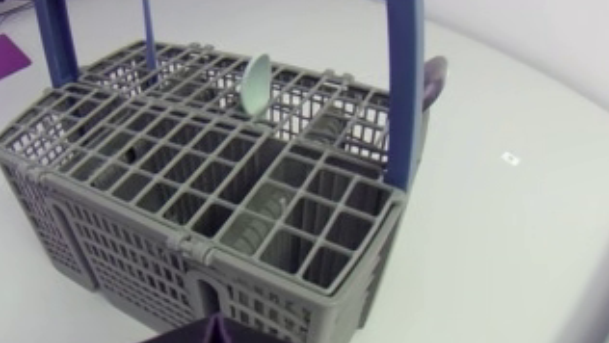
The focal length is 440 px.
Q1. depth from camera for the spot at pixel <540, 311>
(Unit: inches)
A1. The spot at pixel <540, 311> sits about 10.9 in away.

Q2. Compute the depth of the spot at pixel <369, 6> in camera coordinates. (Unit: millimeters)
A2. I'd say 732 mm.

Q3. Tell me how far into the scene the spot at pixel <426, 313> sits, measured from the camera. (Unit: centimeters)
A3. 27.5 cm, roughly.

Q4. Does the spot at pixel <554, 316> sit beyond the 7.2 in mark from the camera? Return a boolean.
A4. True

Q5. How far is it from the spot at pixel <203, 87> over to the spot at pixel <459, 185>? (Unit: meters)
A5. The distance is about 0.243 m.

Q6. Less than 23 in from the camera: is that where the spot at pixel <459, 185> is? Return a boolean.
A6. True

